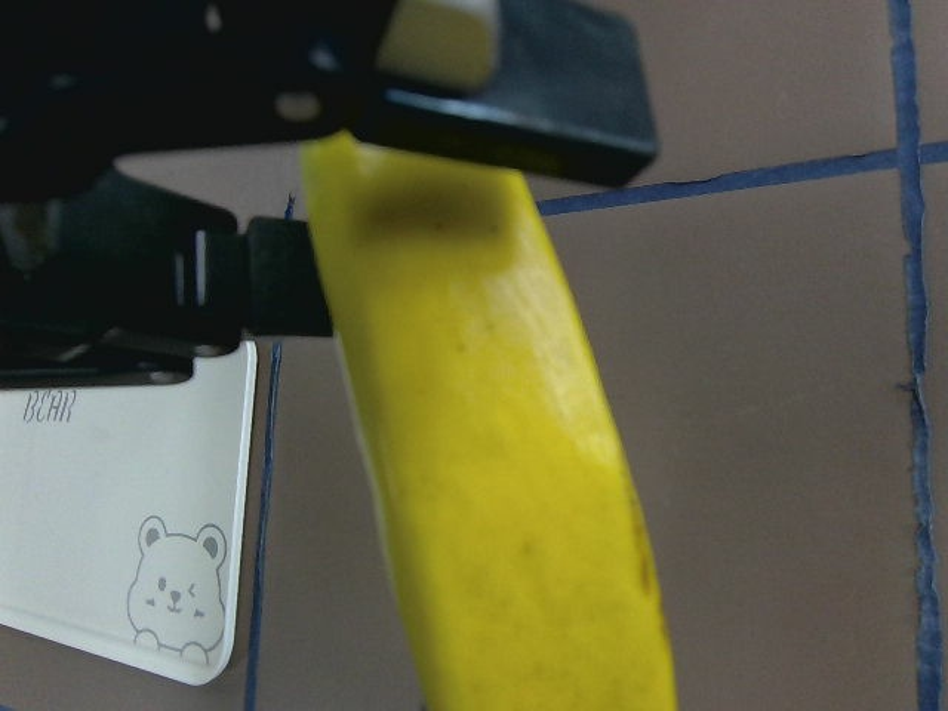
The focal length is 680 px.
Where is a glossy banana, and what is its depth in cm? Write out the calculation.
Pixel: (511, 525)
Opposite edges: (367, 454), (605, 399)
Size in the image = sqrt((605 - 367)^2 + (454 - 399)^2) = 244 px
Actual size ≈ 4.4 cm
Depth = focal length * actual size / size in the image = 680 * 4.4 / 244 = 12.3 cm
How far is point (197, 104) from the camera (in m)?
0.090
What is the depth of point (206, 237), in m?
0.158
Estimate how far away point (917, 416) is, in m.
0.310
